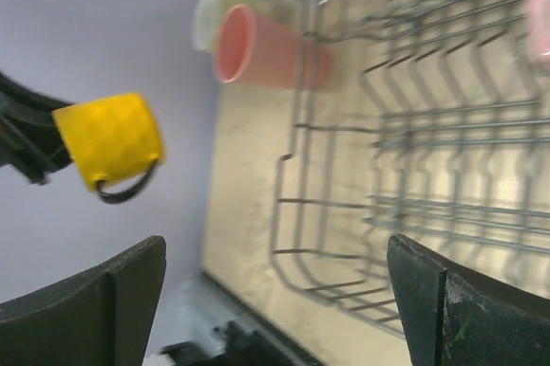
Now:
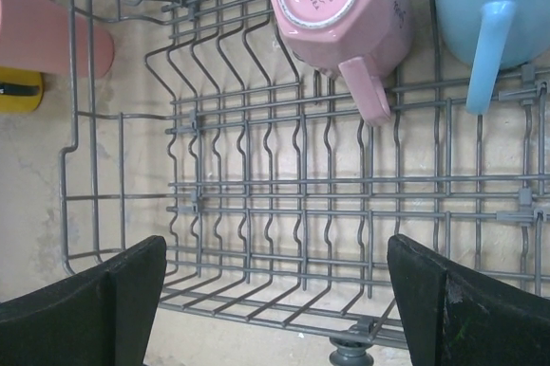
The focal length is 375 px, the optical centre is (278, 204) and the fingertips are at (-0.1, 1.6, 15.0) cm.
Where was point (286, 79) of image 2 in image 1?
[516, 96]
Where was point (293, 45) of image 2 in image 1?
out of view
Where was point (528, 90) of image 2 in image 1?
out of view
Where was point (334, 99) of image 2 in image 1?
out of view
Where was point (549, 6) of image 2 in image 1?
out of view
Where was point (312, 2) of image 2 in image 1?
out of view
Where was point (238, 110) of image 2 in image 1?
[454, 128]
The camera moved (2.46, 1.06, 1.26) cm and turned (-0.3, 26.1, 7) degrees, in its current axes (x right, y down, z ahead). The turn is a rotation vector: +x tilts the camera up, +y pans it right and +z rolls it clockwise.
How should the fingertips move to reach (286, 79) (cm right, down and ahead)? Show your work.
Same point in image 1: (516, 96)
Lens distortion: small, but the parallax is too slight for a reliable depth
Depth by eye ≈ 34.2 cm
Right of the camera = (x - centre x) * depth / focal length = (286 - 278) * 34.2 / 375 = 0.7 cm
Down from the camera = (y - centre y) * depth / focal length = (79 - 204) * 34.2 / 375 = -11.4 cm
Offset = (right, down, depth) - fingertips = (0.7, -11.4, 34.2) - (-0.1, 1.6, 15.0) = (0.8, -13.0, 19.2) cm
Is that point where the fingertips would close? no
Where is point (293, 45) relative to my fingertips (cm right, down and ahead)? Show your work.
Same point in image 1: out of view, so can't triangulate
Depth by eye ≈ 22.3 cm
Right of the camera ≈ 0.8 cm
Down from the camera ≈ -9.6 cm
Offset = (right, down, depth) - fingertips = (0.8, -9.6, 22.3) - (-0.1, 1.6, 15.0) = (0.9, -11.2, 7.3) cm
Is that point where the fingertips would close? no
